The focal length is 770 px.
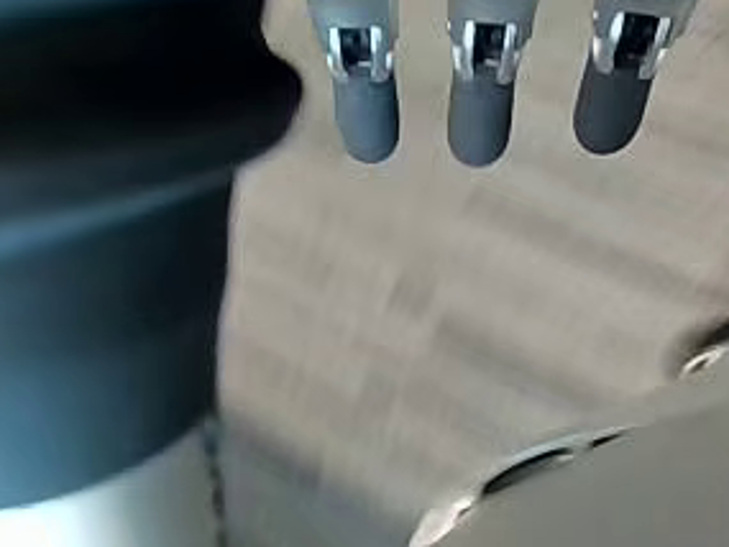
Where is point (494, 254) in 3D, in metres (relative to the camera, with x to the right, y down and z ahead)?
(0.111, -0.016, 0.646)

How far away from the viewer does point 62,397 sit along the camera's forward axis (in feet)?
0.218

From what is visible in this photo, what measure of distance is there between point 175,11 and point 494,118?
0.385ft

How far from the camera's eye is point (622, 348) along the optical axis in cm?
57.5

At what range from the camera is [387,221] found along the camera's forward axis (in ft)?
2.364

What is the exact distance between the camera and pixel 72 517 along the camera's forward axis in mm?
72

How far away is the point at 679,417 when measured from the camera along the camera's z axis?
0.149 meters

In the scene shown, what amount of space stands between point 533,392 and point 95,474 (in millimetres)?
584

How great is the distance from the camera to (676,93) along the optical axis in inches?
21.60

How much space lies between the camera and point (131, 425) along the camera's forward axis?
71 millimetres

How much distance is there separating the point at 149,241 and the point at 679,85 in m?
0.556

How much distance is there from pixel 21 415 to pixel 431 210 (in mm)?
633

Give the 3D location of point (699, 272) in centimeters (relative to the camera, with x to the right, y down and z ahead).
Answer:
(24.1, -0.1, 53.9)

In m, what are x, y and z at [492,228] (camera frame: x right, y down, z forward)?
(0.108, -0.037, 0.648)

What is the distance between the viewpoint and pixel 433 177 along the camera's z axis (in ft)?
2.257

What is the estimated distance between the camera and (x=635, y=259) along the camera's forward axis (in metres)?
0.567
